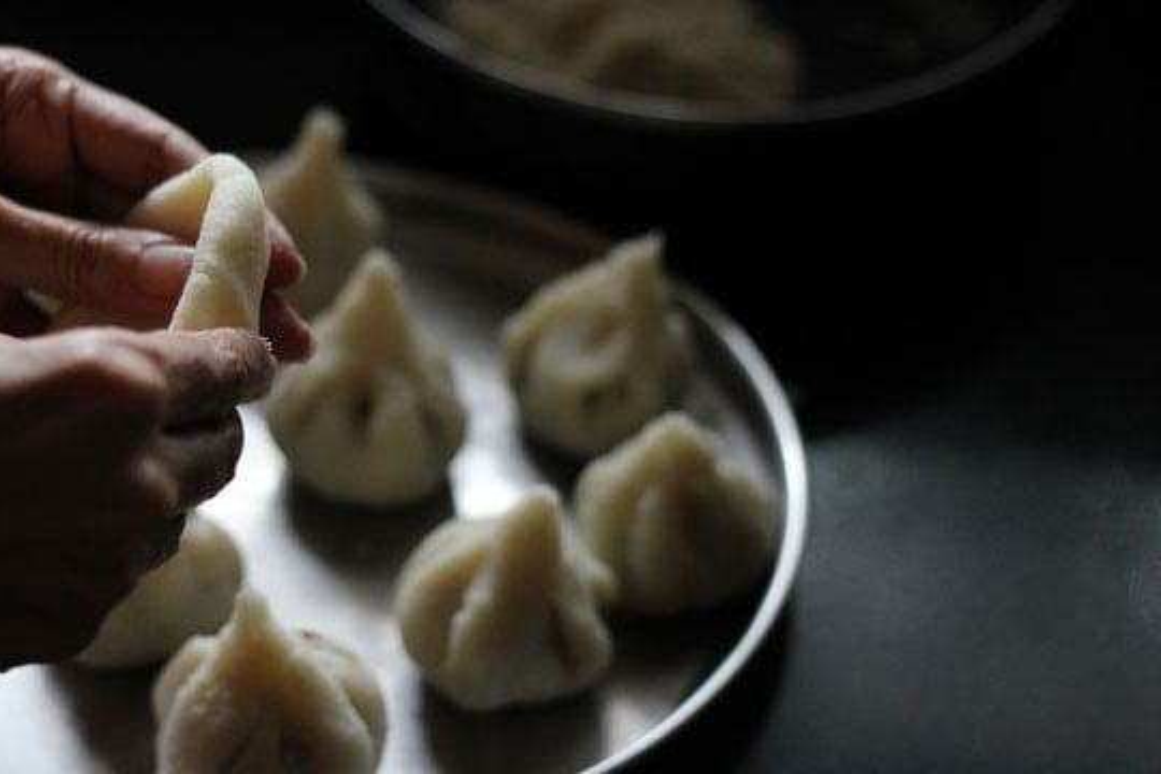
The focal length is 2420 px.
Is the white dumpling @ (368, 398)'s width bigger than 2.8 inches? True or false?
False
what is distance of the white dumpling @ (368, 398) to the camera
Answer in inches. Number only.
23.6
